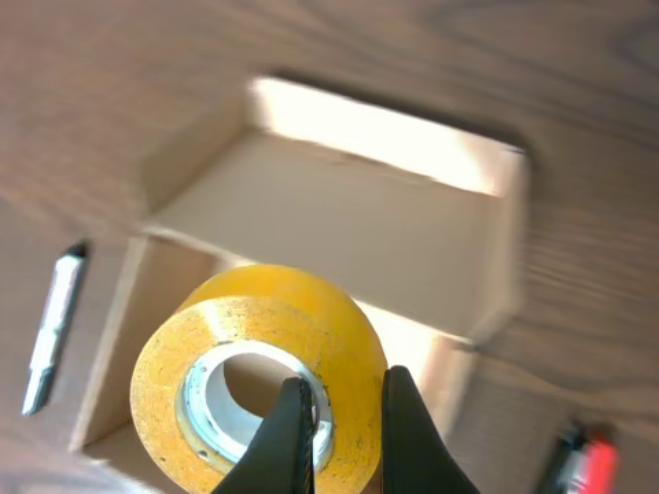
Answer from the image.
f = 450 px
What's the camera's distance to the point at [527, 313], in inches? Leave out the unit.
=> 12.3
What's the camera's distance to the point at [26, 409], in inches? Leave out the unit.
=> 14.7
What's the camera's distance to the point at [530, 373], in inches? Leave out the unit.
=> 12.2
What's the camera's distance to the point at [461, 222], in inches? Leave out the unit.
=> 11.5
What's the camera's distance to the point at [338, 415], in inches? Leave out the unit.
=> 2.9
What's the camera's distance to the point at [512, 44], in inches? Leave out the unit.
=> 12.6
